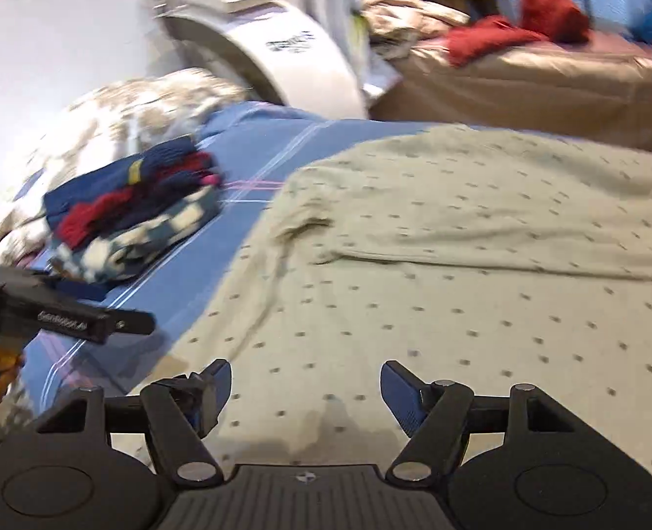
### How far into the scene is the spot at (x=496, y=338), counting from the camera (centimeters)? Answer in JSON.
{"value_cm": 21.5}

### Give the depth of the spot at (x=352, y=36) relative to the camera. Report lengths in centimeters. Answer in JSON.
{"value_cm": 100.4}

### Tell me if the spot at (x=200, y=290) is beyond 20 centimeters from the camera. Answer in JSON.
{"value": true}

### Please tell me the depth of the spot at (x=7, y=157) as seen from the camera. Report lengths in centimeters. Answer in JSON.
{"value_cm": 70.1}

